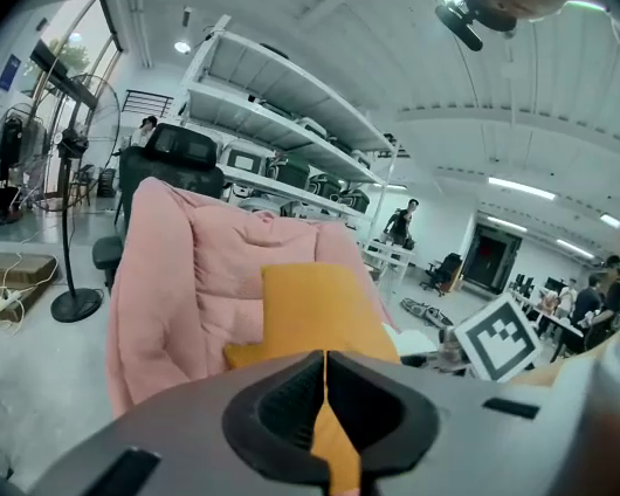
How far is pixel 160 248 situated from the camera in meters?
0.264

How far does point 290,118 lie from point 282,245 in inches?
51.91

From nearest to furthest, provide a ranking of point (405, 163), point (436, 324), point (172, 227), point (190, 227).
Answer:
point (172, 227) < point (190, 227) < point (436, 324) < point (405, 163)

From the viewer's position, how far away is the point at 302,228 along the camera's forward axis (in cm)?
55.7

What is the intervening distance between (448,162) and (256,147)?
408.4cm

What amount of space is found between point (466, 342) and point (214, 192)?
1088mm

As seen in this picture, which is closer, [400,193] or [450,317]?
[450,317]

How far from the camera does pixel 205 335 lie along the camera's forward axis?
0.325 metres

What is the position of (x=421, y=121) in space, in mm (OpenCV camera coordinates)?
(1618, -1953, 2081)

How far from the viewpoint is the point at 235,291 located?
40.6cm

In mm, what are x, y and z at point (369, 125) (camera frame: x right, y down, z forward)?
(545, -1193, 1490)

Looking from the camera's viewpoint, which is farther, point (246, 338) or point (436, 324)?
point (436, 324)

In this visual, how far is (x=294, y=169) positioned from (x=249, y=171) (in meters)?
0.351

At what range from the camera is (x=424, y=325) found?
1.832 meters

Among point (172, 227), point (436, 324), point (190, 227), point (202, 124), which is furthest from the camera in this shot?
point (436, 324)

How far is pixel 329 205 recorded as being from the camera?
5.017ft

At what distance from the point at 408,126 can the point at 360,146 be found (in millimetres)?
1567

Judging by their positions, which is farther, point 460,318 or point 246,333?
point 460,318

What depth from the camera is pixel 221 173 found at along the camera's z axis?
3.018 ft

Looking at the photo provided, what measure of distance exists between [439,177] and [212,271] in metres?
4.981

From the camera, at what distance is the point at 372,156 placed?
210.8 cm

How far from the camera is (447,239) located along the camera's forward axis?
415.3cm

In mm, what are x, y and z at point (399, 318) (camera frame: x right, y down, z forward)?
(1099, 866, 1916)
